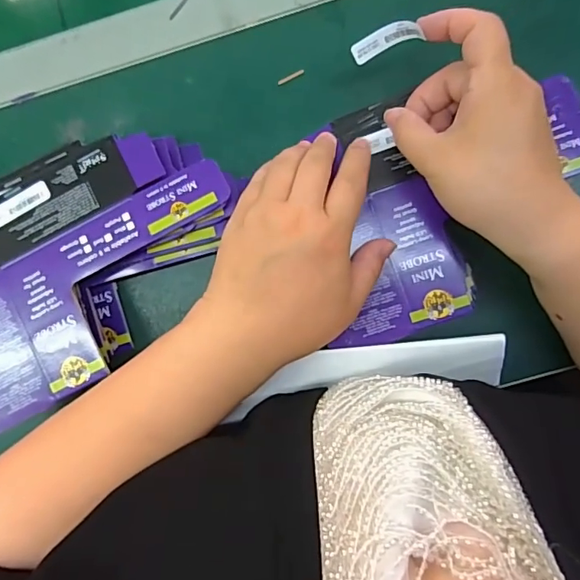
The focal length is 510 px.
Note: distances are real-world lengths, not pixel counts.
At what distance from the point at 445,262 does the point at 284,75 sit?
6.91 inches

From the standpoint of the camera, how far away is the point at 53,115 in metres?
0.37

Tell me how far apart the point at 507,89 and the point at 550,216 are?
0.07m

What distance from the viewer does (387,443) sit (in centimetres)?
24.6

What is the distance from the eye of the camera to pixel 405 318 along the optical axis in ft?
1.09

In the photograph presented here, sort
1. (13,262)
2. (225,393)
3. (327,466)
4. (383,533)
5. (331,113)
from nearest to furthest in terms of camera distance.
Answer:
(383,533)
(327,466)
(225,393)
(13,262)
(331,113)

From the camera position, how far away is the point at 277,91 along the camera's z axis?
0.36 meters

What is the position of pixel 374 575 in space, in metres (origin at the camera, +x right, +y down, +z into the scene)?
(0.032, 0.108, 0.200)

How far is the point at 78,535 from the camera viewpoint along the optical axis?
246mm

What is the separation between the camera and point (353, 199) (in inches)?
11.56

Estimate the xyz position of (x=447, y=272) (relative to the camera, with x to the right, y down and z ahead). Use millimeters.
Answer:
(102, -12, 328)

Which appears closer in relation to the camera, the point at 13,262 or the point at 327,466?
the point at 327,466

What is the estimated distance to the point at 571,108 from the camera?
330mm

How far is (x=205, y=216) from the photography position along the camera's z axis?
322 mm

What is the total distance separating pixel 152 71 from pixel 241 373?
237 mm

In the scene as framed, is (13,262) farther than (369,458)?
Yes

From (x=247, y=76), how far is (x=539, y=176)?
21.2 centimetres

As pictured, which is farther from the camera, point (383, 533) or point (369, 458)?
point (369, 458)

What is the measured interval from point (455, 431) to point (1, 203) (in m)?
0.30

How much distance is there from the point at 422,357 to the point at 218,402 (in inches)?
5.31

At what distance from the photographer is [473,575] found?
0.21 meters

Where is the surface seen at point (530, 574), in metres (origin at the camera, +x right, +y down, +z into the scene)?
(0.091, 0.107, 0.200)

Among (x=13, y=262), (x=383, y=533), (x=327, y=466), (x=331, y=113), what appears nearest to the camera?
(x=383, y=533)
